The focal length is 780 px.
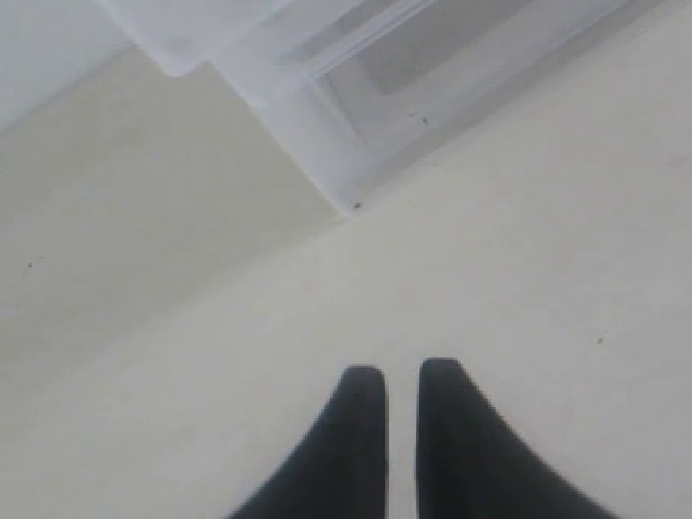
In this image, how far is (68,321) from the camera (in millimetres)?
406

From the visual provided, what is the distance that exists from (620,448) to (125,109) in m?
0.381

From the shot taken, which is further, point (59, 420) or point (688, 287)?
point (59, 420)

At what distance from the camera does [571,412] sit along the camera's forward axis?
254mm

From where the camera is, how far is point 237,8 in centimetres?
18.6

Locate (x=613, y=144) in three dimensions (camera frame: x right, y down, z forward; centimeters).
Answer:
(10.8, -4.6, 30.7)

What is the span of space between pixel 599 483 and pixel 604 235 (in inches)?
3.68

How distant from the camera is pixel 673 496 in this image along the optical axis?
225mm

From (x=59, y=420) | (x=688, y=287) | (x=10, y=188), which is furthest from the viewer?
(x=10, y=188)

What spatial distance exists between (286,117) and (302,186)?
6.7 centimetres

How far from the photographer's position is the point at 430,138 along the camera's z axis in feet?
1.172

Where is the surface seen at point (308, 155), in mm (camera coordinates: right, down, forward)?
(-16, -45, 335)

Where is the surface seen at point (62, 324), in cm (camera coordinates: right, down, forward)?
(-14.3, 3.3, 40.7)

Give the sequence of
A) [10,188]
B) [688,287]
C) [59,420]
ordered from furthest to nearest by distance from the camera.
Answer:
[10,188]
[59,420]
[688,287]

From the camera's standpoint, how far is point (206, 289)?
0.371m

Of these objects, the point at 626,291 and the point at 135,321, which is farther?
the point at 135,321

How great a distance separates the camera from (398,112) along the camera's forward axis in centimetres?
36.6

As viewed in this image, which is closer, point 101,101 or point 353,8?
point 353,8

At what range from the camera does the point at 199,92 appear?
0.476 meters

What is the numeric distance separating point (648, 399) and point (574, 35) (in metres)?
0.183

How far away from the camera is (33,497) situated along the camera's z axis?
346 millimetres

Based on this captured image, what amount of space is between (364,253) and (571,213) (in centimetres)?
9.0

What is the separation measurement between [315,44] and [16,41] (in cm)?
31.2
